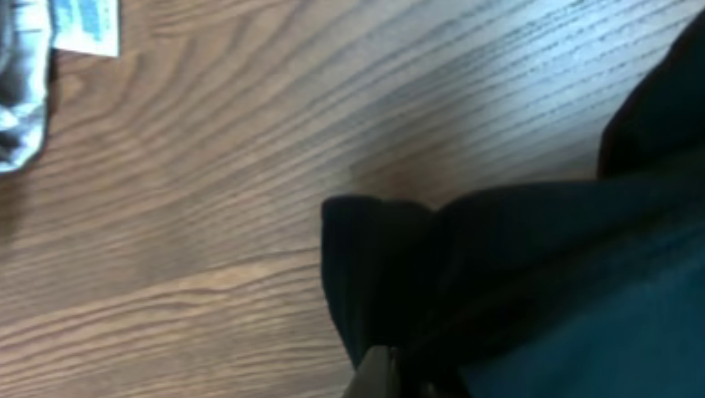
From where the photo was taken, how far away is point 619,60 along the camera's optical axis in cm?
26.5

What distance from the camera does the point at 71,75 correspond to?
330 millimetres

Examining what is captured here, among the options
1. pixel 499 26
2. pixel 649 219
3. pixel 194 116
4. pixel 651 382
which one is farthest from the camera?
pixel 194 116

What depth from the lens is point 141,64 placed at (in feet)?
1.048

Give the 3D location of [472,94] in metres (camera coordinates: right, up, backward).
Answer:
(0.060, 0.051, -0.283)

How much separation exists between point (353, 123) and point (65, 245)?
0.180m

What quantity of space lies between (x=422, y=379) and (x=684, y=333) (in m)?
0.205

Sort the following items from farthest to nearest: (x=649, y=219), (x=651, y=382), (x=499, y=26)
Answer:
1. (x=499, y=26)
2. (x=651, y=382)
3. (x=649, y=219)

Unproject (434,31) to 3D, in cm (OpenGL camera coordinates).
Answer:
(4.1, 8.2, -28.2)

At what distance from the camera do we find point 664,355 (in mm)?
240

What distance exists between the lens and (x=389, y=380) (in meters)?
0.081

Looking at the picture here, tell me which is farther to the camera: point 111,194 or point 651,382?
point 111,194

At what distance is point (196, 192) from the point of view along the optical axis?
0.325 m

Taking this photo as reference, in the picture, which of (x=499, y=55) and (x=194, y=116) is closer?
(x=499, y=55)

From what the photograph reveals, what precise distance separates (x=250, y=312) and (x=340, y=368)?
0.058m

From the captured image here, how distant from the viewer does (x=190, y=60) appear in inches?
12.33

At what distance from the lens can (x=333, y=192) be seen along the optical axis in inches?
12.13

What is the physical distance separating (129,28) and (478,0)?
0.183 m

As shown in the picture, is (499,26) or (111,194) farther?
(111,194)

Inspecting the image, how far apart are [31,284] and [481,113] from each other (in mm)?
273

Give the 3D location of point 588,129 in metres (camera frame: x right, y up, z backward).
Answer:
(0.115, 0.034, -0.274)

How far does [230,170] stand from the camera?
319 mm

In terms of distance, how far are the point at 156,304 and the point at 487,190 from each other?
0.638 ft
